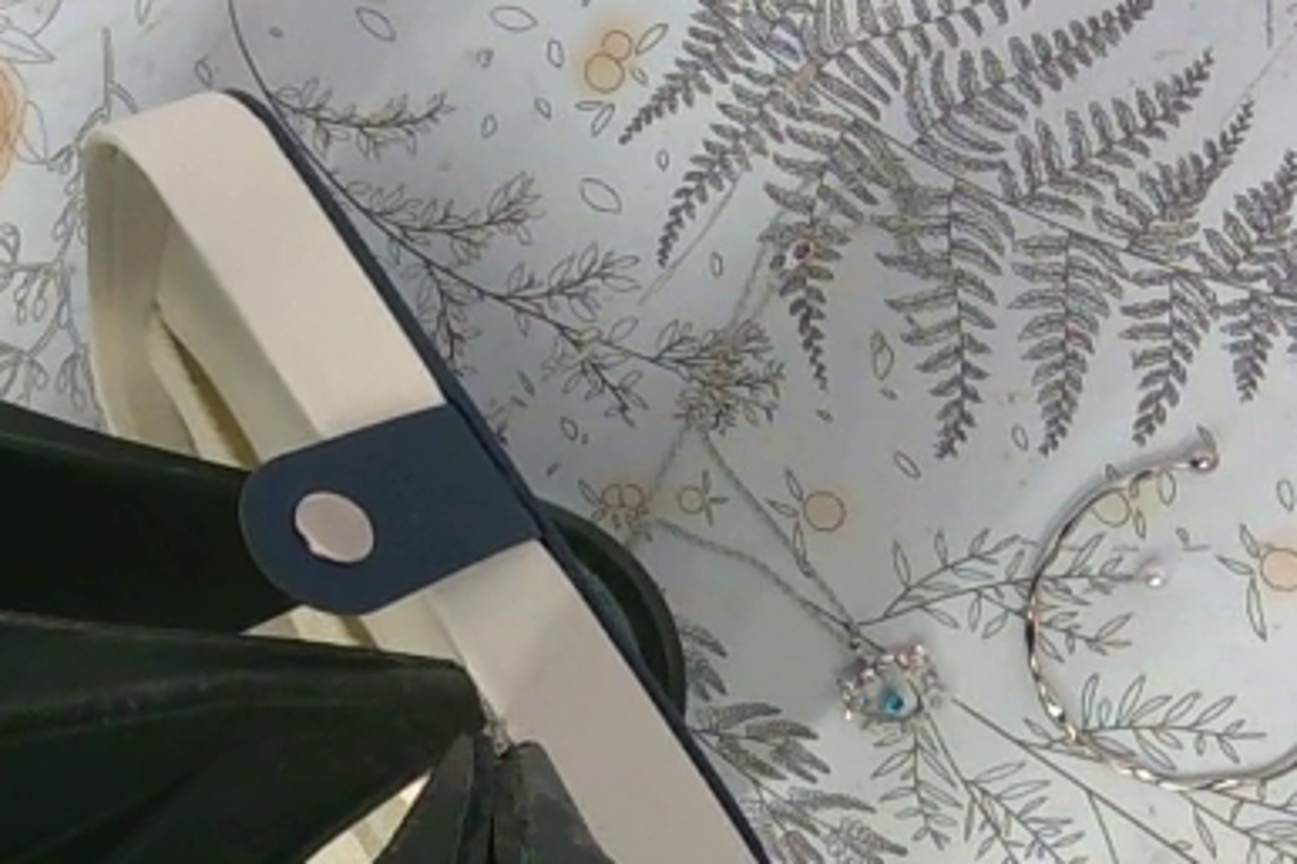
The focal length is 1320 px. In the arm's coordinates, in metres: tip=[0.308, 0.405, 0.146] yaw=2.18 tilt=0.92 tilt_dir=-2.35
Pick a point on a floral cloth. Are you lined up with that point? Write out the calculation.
Floral cloth: at (848, 166)
Where the gripper would land if lowered straight down: (655, 706)
Offset right in the image ~ 0.040 m
Offset up in the image ~ 0.112 m
Image right, in the arm's axes = (cos(yaw), sin(yaw)) = (cos(2.18), sin(2.18)) = (-0.572, 0.820)
Image up, in the arm's axes = (-sin(yaw), cos(yaw)) = (-0.820, -0.572)
Move = offset right * image right + offset up * image up = 0.040 * (-0.572, 0.820) + 0.112 * (-0.820, -0.572) = (-0.115, -0.031) m
Target = tip + move = (0.308, 0.405) + (-0.115, -0.031) = (0.193, 0.374) m
Distance to move = sqrt((-0.115)**2 + (-0.031)**2) = 0.119 m
Lined up (within 0.02 m)? 0.119 >= 0.02, so no
